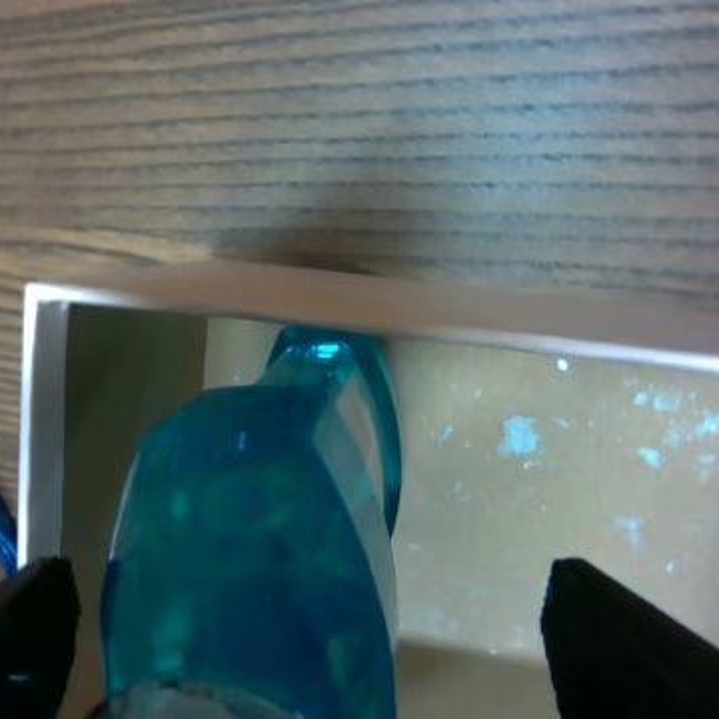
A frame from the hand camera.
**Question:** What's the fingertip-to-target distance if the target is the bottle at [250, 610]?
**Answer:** Around 1.0 inches.

